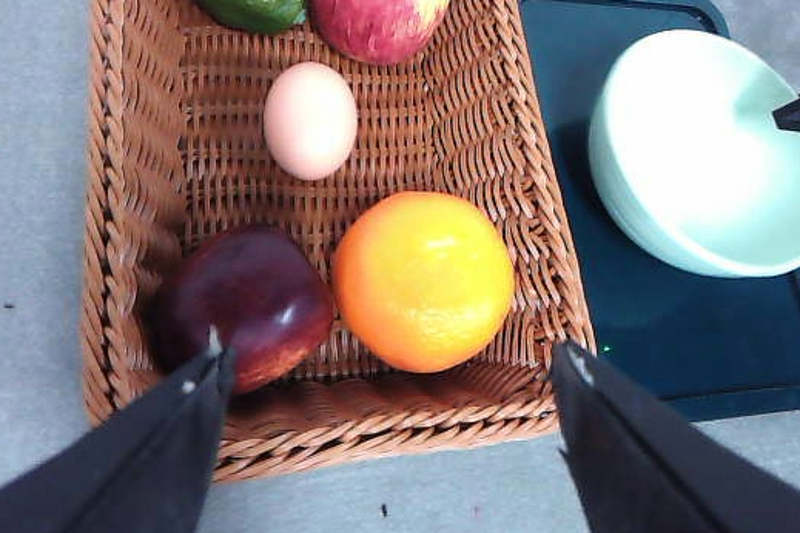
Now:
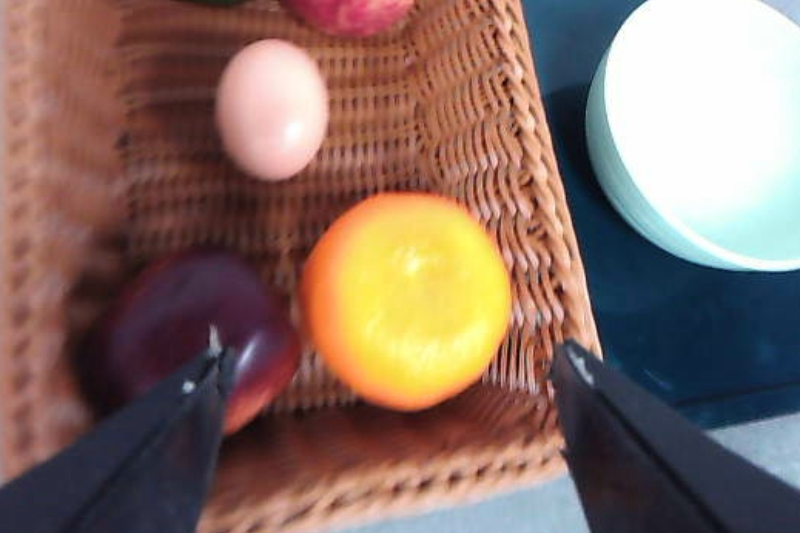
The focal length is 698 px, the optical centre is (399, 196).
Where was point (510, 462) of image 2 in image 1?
[512, 415]
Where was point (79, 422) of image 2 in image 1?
[147, 369]
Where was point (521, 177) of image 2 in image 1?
[524, 183]
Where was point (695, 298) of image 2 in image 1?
[682, 305]
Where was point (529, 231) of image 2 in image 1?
[530, 229]
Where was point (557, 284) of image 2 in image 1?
[554, 273]
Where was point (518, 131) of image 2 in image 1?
[522, 144]
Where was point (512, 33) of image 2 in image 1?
[517, 62]
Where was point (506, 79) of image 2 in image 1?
[512, 100]
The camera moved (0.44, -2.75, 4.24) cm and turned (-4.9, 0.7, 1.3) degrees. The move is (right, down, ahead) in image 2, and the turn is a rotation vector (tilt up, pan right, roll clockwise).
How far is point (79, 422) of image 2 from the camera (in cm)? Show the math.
Match in image 1: (147, 369)
Lens distortion: small
Corrected for the turn = (147, 369) rotated by (4.9, -0.7, -1.3) degrees = (145, 313)
Disparity in y = 313 − 422 = -109 px
Pixels from centre = 313 − 196 = 117 px
Depth = (focal length × move down − pixels from centre × move ahead) / disparity = (698 × (-2.75) − 117 × 4.24) / (-109) = (-1919.5 − 496.08) / (-109) = -2415.58 / (-109) = 22.2 cm
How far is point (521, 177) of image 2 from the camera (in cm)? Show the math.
Match in image 1: (524, 183)
Lens distortion: small
Corrected for the turn = (524, 183) rotated by (4.9, -0.7, -1.3) degrees = (515, 120)
Disparity in y = 120 − 177 = -57 px
Pixels from centre = 120 − 196 = -76 px
Depth = (focal length × move down − pixels from centre × move ahead) / disparity = (698 × (-2.75) − (-76) × 4.24) / (-57) = (-1919.5 − (-322.24)) / (-57) = -1597.26 / (-57) = 28.0 cm
